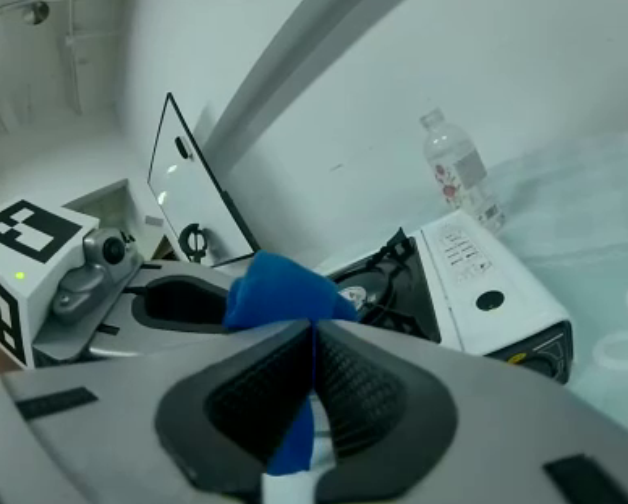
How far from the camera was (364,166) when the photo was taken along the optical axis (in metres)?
0.881

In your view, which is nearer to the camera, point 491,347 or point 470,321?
point 491,347

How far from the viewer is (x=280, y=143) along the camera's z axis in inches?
42.20

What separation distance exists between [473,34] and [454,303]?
2.350 feet

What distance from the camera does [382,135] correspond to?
0.763m

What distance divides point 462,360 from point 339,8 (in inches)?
37.41

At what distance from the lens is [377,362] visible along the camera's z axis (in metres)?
0.074

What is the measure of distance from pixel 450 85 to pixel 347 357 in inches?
30.69

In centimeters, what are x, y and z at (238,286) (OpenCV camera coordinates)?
(-4.2, 2.0, 13.6)

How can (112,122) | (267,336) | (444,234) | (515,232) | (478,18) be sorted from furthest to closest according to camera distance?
(112,122) → (478,18) → (515,232) → (444,234) → (267,336)

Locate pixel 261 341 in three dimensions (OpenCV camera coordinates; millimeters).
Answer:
(-19, 33, 91)

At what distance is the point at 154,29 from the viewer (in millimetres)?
963

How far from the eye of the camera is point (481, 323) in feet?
0.528

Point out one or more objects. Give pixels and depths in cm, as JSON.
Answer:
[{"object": "cloth knot", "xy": [280, 289], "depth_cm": 13.1}, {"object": "stove", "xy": [487, 292], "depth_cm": 17.9}]

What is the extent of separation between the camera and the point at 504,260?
0.194 meters

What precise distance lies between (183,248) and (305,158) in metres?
0.824

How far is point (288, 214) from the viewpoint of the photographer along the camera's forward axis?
132.8 centimetres

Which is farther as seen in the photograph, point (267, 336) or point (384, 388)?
point (267, 336)
